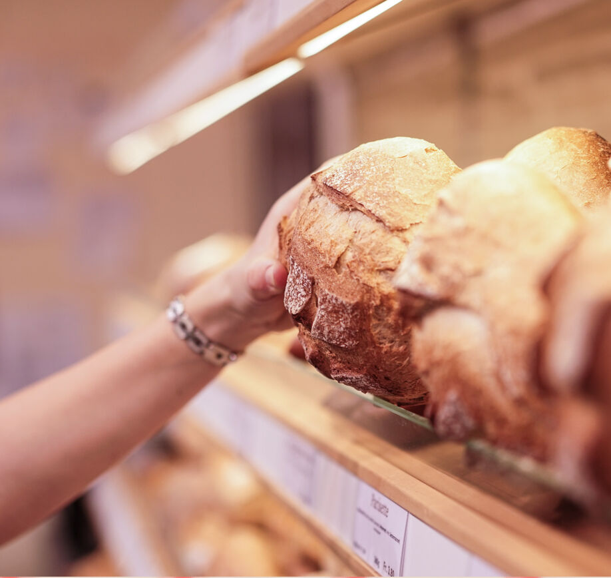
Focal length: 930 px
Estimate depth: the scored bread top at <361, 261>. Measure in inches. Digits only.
19.1
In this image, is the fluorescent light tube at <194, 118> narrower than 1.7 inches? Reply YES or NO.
YES
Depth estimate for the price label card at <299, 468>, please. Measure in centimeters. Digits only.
65.8
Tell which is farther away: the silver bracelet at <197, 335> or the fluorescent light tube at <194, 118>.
fluorescent light tube
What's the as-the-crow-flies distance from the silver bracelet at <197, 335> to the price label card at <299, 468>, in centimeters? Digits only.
12.2
